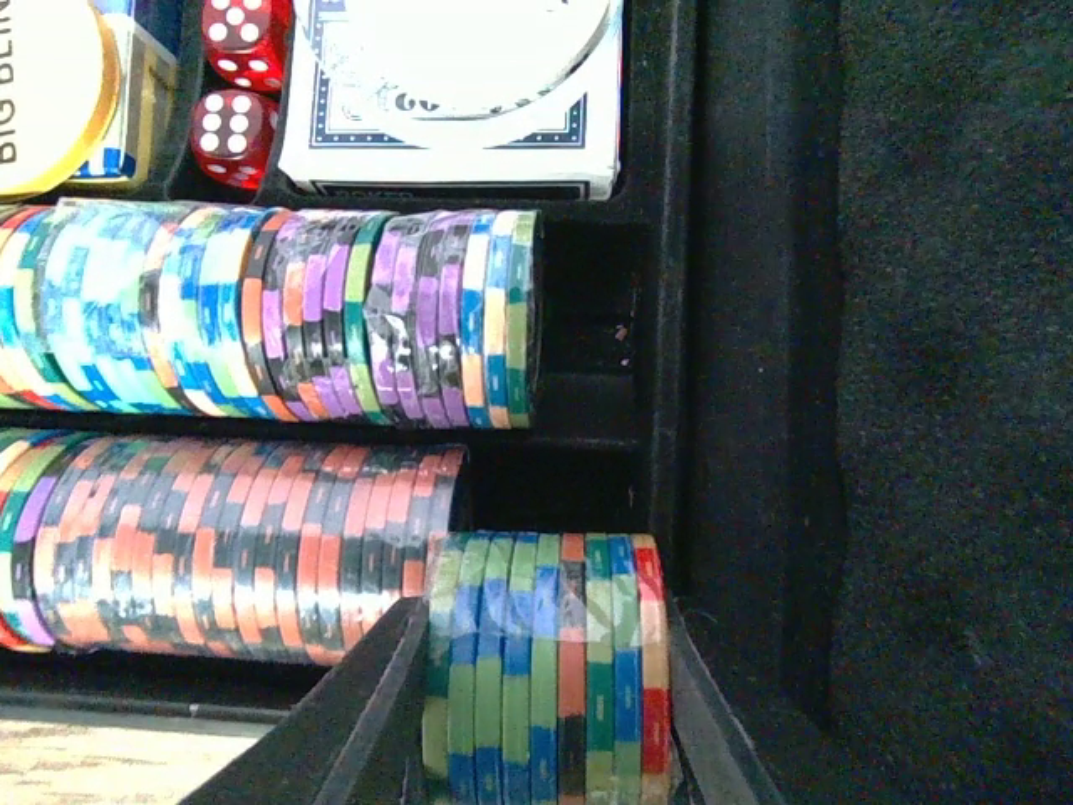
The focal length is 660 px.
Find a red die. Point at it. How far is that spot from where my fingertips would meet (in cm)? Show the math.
Where the fingertips would meet: at (543, 638), depth: about 9.5 cm
Red die: at (237, 121), depth: about 13.5 cm
Forward = object depth - fingertip depth = 13.5 - 9.5 = 4.0 cm
Right of the fingertips: about -6.3 cm
Down from the fingertips: about -9.3 cm
Distance = sqrt(forward^2 + right^2 + down^2) = sqrt(4.0^2 + (-6.3)^2 + (-9.3)^2) = 11.9 cm
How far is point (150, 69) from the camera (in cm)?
13.4
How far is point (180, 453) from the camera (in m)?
0.11
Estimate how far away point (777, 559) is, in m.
0.10
